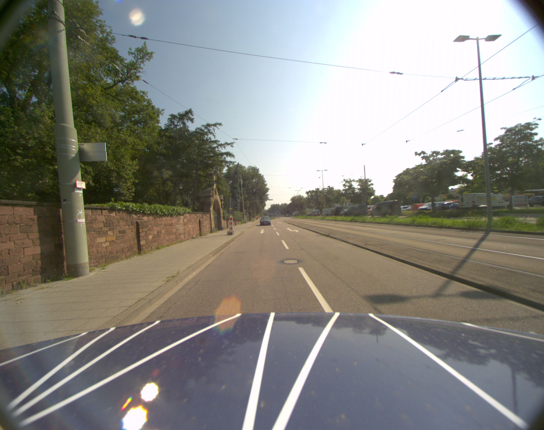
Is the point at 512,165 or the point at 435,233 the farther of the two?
the point at 512,165

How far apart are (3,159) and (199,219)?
9697mm

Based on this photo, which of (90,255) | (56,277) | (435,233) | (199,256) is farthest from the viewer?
(435,233)

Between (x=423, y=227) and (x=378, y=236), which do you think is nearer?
(x=378, y=236)

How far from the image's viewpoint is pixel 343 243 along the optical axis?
987cm

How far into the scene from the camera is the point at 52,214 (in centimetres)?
490

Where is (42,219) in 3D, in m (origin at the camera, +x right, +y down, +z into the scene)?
(-5.66, 0.05, 4.69)

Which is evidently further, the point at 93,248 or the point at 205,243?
the point at 205,243

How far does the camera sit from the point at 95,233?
6.08 metres

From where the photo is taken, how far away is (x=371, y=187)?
41.3m

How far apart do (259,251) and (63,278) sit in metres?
6.27

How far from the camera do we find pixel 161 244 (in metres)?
9.73

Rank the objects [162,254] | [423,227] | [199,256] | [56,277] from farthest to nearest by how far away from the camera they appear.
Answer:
1. [423,227]
2. [162,254]
3. [199,256]
4. [56,277]

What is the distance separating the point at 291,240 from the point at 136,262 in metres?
8.10

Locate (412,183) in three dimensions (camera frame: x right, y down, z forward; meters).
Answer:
(20.63, -4.96, 28.33)

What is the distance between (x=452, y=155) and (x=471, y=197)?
7.02 meters

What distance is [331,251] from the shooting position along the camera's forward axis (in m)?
8.05

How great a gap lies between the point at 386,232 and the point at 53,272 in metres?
14.8

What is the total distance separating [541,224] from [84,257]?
671 inches

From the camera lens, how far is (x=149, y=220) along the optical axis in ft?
29.5

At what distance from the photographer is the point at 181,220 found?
1210cm

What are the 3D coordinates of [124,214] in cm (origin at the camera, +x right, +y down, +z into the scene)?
(-574, -11, 736)

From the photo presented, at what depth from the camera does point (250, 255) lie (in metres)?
8.06
